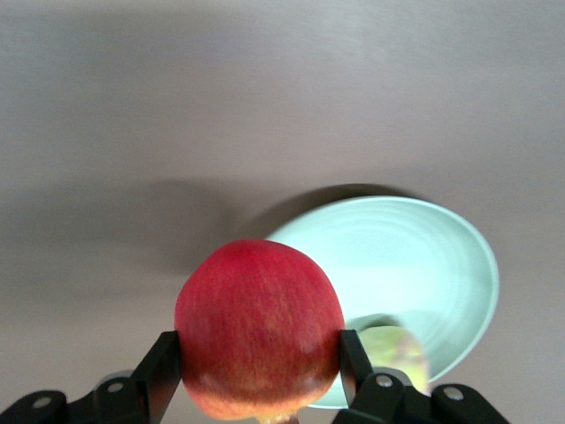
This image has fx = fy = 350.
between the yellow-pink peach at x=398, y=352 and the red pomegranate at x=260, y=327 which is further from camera yellow-pink peach
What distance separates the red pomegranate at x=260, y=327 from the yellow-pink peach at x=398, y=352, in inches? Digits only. 7.4
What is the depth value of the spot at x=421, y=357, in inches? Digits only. 10.8
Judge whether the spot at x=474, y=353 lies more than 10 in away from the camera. Yes
